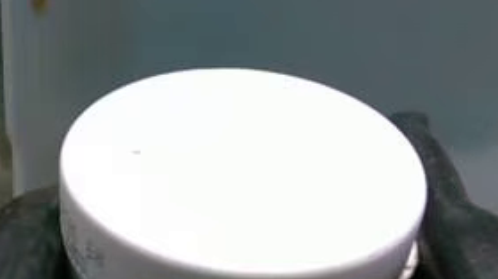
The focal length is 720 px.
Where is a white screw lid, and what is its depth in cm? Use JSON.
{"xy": [242, 205], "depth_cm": 6.8}
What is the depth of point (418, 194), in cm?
6.9
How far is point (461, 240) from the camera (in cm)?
6.9
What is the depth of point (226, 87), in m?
0.09
